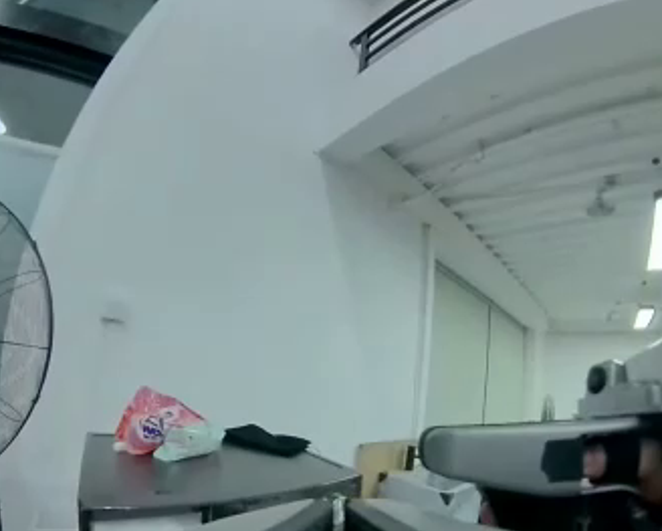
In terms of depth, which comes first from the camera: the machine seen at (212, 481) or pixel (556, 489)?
pixel (556, 489)
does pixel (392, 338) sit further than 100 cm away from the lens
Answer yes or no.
Yes.
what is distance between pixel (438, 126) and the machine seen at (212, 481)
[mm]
2228
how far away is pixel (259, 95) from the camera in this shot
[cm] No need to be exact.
170
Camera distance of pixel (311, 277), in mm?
1672
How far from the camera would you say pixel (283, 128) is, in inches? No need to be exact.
70
